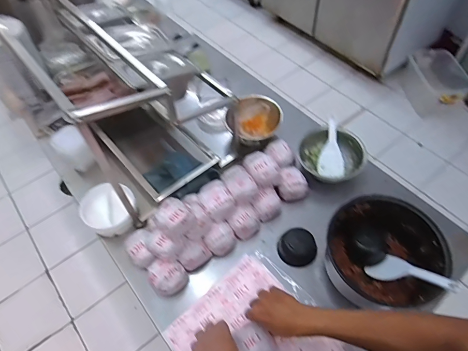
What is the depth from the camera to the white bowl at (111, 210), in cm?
83.7
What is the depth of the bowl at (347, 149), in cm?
91.8
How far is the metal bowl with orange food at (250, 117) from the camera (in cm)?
98.1
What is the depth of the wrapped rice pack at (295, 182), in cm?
88.2
